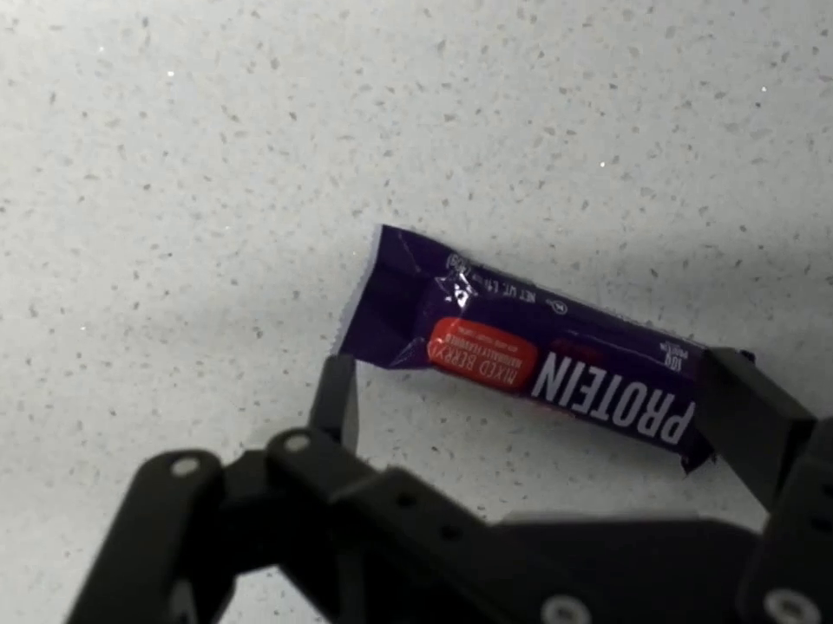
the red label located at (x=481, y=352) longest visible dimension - 36 millimetres
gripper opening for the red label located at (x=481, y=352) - 20 millimetres
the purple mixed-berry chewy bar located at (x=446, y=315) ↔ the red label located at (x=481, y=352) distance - 17 millimetres
